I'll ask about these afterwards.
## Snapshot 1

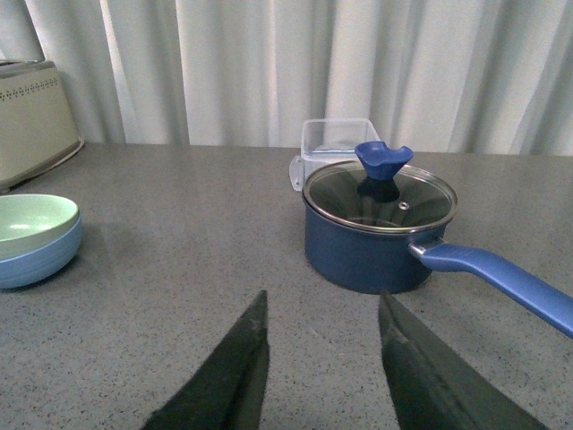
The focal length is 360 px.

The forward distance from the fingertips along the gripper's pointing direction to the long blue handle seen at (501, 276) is one hundred thirty-one millimetres.
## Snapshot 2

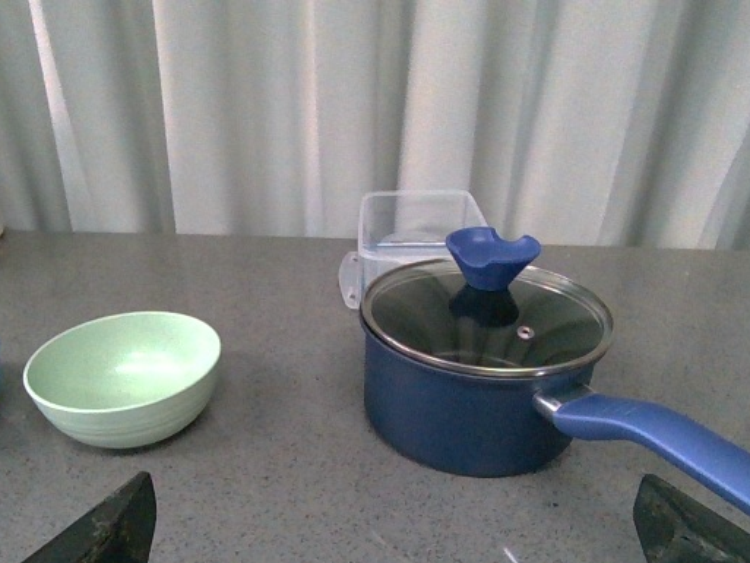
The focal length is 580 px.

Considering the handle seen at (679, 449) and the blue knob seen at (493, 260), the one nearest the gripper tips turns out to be the handle.
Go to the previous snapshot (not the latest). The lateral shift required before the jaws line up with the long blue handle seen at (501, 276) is one hundred fifty-one millimetres right.
